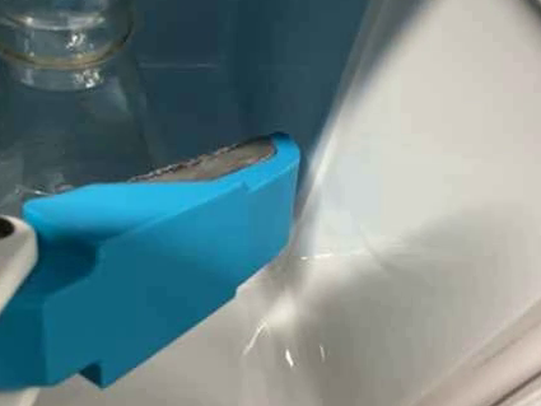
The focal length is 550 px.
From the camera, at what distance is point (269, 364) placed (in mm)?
218

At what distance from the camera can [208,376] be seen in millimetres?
211

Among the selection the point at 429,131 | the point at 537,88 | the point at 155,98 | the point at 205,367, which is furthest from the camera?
the point at 155,98

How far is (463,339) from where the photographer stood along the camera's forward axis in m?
0.120

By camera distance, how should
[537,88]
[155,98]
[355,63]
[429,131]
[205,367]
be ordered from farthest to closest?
[155,98] → [205,367] → [355,63] → [429,131] → [537,88]

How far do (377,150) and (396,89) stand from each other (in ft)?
0.060

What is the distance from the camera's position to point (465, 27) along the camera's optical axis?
4.29 inches

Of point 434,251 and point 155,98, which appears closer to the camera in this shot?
point 434,251

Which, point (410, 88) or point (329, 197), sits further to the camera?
point (329, 197)

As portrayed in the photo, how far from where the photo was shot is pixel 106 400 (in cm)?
20.0

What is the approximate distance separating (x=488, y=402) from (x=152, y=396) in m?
0.116

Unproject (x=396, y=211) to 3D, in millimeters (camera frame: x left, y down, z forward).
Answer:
(-32, 2, 141)

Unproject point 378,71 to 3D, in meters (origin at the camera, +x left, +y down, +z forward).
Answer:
(-0.027, -0.033, 0.143)

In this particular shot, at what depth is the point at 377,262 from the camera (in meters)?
0.155

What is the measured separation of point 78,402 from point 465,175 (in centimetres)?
15.8

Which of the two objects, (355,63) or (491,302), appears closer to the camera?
(491,302)

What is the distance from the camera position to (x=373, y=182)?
151mm

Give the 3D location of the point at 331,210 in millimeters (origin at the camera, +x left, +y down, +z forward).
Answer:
(-20, 3, 181)

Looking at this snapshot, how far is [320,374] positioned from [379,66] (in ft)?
0.390

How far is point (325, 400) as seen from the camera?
0.669ft

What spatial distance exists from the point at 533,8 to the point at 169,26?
228 mm

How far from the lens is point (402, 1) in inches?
5.11
